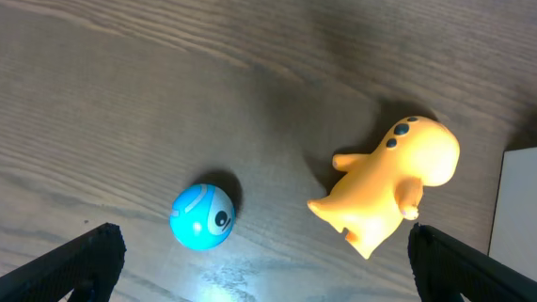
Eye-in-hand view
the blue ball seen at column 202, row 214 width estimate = 56 mm
